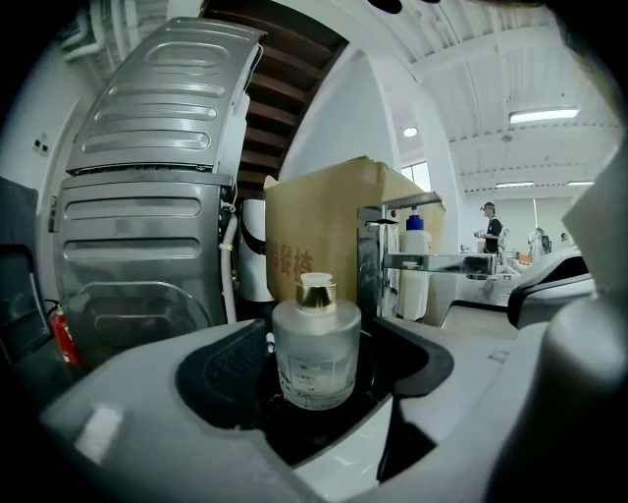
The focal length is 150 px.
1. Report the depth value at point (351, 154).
About 36.8 in.
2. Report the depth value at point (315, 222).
About 12.3 in.
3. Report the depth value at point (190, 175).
About 10.3 in.
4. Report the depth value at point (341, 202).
About 10.3 in.
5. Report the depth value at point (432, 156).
About 43.8 in.
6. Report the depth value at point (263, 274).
About 38.7 in.
